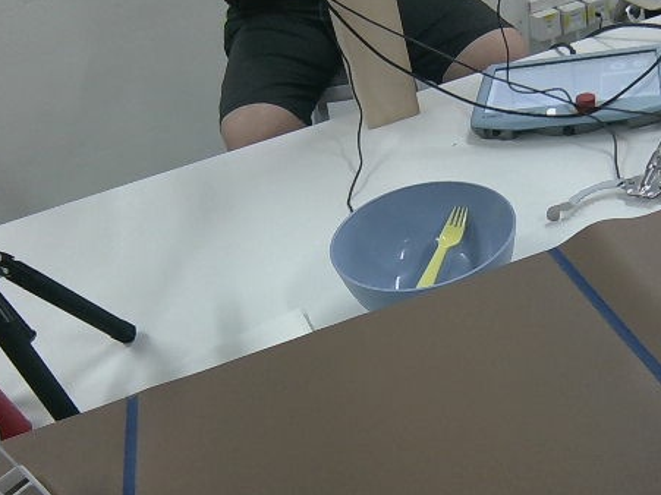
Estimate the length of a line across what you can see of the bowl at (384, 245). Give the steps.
True size ≈ 19.5 cm
Edges: (335, 267), (511, 207)
Size in pixels = √((511 − 335)² + (267 − 207)²) = 186 px
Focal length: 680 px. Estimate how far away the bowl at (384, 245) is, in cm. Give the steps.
Depth = focal length × true size ÷ size in pixels = 680 × 19.5 ÷ 186 = 71.3 cm
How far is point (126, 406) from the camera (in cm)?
58.4
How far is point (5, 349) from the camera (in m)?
0.658
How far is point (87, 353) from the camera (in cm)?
82.3
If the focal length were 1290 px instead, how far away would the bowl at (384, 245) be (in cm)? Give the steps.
Depth = focal length × true size ÷ size in pixels = 1290 × 19.5 ÷ 186 = 135.2 cm
